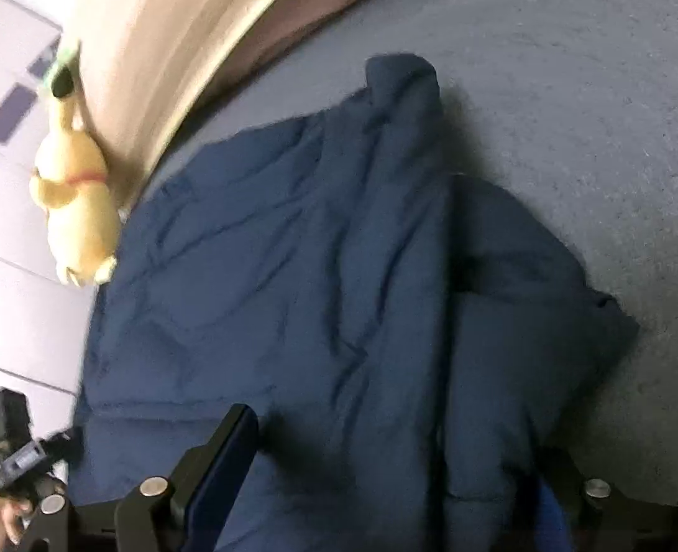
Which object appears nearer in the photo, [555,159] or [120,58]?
[555,159]

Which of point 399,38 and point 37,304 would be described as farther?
point 37,304

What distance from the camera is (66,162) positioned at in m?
0.479

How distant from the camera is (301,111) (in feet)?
1.112

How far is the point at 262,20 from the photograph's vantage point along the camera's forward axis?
0.374 metres

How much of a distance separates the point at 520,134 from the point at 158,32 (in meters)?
0.398

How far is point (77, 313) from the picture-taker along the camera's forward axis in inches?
44.01

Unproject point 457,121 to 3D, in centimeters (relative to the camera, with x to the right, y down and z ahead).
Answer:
(6.9, -9.5, 21.1)

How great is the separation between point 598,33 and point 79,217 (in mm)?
659

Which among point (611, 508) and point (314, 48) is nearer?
point (611, 508)

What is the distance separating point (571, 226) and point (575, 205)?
1.1 centimetres

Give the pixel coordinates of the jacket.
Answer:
(302, 273)

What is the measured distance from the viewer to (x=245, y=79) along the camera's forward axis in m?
0.489

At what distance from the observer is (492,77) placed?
0.206 meters

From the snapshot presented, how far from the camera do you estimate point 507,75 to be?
199mm

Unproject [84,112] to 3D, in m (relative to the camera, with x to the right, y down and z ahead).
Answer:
(-0.430, -0.279, 0.497)

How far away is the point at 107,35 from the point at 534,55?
18.93 inches

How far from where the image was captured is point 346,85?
308 mm
